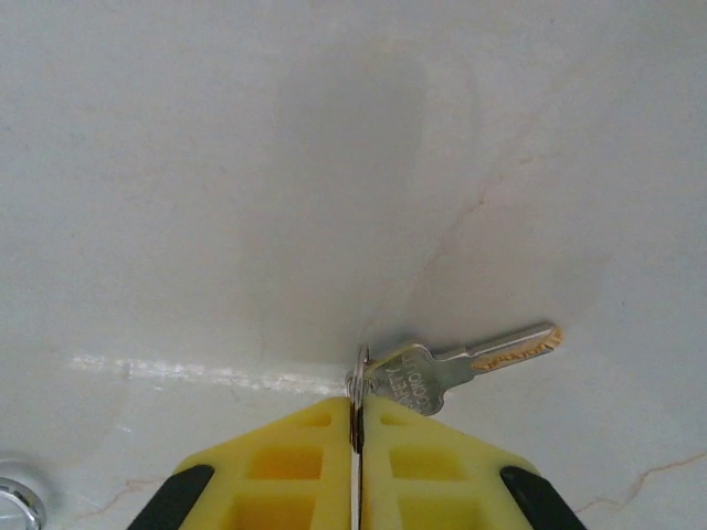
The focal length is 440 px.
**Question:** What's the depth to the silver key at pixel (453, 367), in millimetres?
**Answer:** 106

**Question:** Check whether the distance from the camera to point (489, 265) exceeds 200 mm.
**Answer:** no

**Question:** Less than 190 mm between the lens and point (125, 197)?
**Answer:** yes

